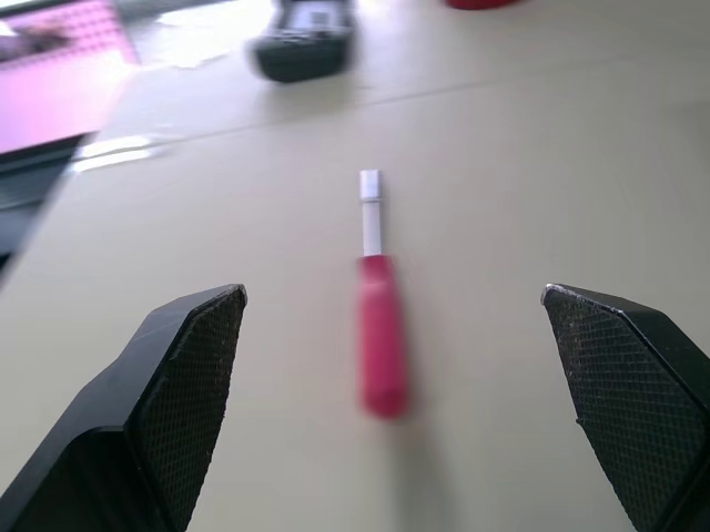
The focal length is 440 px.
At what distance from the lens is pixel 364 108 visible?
15.17 inches

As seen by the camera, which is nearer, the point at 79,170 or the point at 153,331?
the point at 153,331

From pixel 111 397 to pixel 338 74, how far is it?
439mm

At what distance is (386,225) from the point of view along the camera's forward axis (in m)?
0.264

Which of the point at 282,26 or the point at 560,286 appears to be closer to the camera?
the point at 560,286

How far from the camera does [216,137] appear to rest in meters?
0.392

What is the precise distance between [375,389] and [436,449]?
3.2 cm

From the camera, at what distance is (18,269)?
31.8 centimetres

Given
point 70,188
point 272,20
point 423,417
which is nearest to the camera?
point 423,417

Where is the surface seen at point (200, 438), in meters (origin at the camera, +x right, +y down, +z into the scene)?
(-0.027, 0.029, 0.074)

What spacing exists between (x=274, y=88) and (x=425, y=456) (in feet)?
1.289

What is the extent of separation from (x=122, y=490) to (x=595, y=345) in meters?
0.081

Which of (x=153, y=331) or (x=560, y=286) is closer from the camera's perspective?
(x=153, y=331)

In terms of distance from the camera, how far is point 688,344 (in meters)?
0.067

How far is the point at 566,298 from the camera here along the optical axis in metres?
0.095

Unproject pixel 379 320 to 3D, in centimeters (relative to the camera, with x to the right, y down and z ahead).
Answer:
(0.9, 2.4, 19.3)

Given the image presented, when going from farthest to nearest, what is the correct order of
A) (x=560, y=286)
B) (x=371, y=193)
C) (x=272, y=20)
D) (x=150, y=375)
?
(x=272, y=20) > (x=371, y=193) > (x=560, y=286) > (x=150, y=375)

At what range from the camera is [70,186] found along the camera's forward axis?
1.257 ft

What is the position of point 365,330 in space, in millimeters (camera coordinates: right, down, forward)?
(3, 28, 192)

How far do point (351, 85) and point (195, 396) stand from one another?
0.402 meters

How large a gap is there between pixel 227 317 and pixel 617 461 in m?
0.077

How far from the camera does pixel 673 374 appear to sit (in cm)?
6.2

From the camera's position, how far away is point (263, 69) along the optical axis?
17.15 inches
